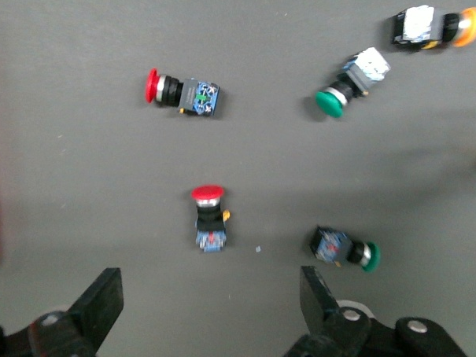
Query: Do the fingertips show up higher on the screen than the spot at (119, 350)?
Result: Yes.
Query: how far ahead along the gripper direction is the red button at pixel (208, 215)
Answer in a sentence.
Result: The red button at pixel (208, 215) lies ahead of the gripper tips, along the gripper axis, by 0.198 m.
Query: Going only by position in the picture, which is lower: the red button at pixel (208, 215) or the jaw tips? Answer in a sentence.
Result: The jaw tips are lower in the picture.
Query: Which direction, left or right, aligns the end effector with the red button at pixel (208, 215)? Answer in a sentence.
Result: In the photo, the red button at pixel (208, 215) is found to the left of the gripper.
